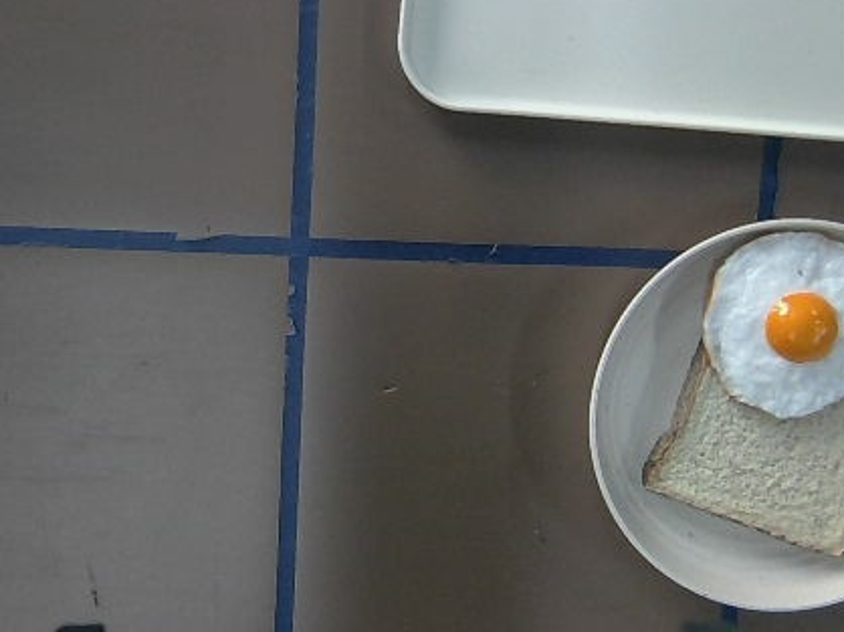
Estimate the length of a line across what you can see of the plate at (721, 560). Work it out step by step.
Physical size ~ 19.8 cm
Edge pixels: (771, 221), (771, 610)
Size in pixels = 610 - 221 = 389 px
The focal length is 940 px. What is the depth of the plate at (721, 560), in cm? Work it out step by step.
Depth = focal length * physical size / size in pixels = 940 * 19.8 / 389 = 47.8 cm
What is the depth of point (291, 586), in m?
0.505
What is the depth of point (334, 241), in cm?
48.7
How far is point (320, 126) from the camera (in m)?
0.481
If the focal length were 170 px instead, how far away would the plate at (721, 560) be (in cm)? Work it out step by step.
Depth = focal length * physical size / size in pixels = 170 * 19.8 / 389 = 8.7 cm
